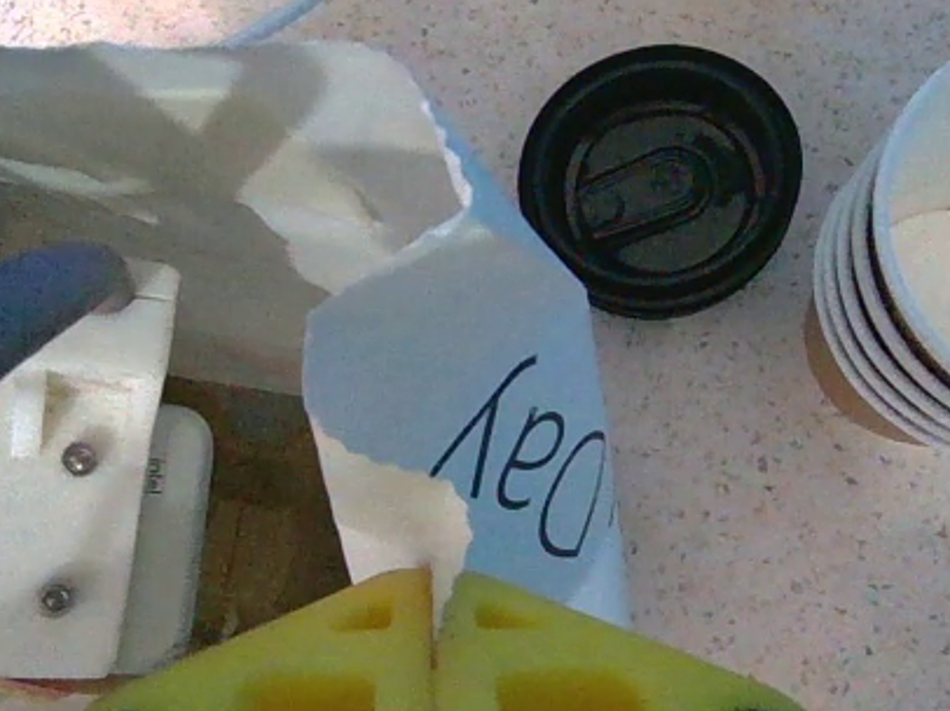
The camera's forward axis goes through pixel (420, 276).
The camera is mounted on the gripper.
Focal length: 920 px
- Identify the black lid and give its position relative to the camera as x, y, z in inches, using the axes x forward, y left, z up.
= (12.4, -3.3, 1.6)
